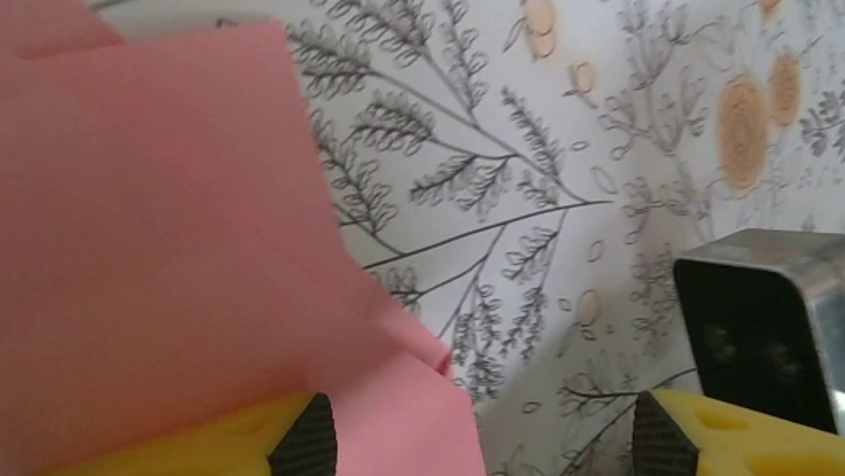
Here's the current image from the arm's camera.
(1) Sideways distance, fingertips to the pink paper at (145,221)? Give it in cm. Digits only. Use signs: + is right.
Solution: -4.3
